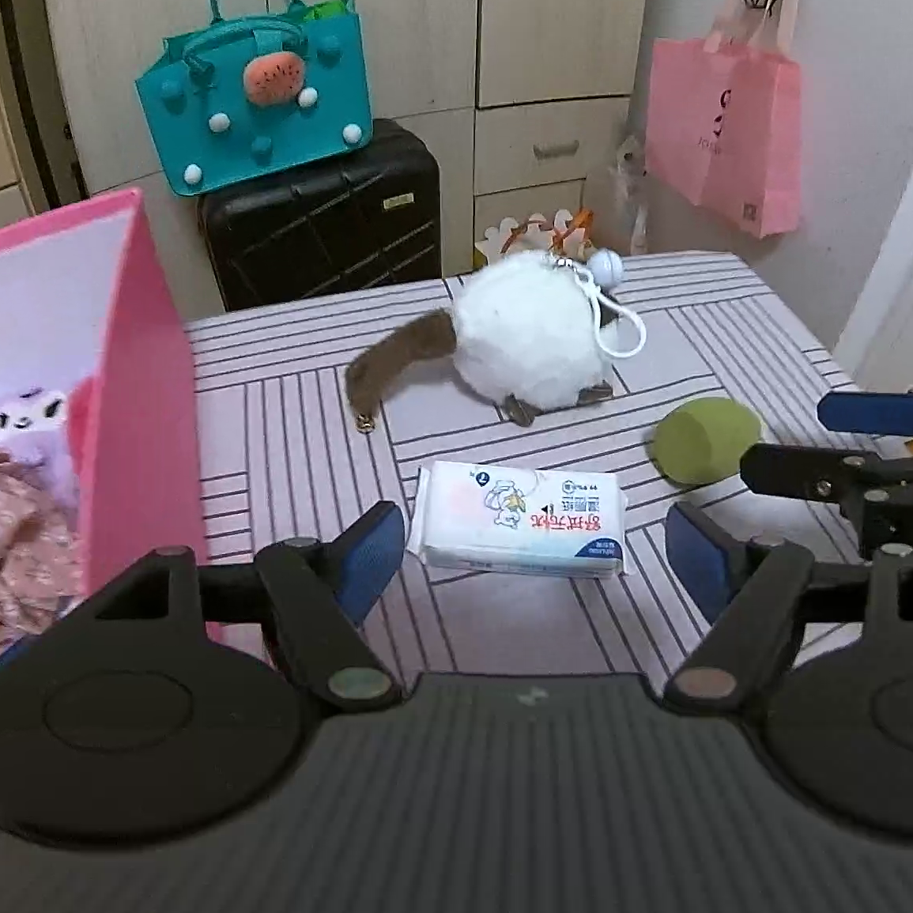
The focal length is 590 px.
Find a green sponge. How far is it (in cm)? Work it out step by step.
Location: (705, 441)
Opposite edges: (666, 479), (742, 403)
Apparent span = √((742 − 666)² + (479 − 403)²) = 107 px
Physical span ≈ 4.9 cm
Distance from the camera = focal length × physical span ÷ apparent span = 590 × 4.9 ÷ 107 = 27.0 cm
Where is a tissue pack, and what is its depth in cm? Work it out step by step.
Location: (523, 520)
Opposite edges: (515, 572), (522, 470)
Apparent span = √((522 − 515)² + (572 − 470)²) = 102 px
Physical span ≈ 4.2 cm
Distance from the camera = focal length × physical span ÷ apparent span = 590 × 4.2 ÷ 102 = 24.3 cm
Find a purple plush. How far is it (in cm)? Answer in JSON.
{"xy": [29, 425], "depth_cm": 20.3}
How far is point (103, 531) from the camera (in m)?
0.117
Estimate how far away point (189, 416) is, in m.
0.252
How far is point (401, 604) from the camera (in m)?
0.217
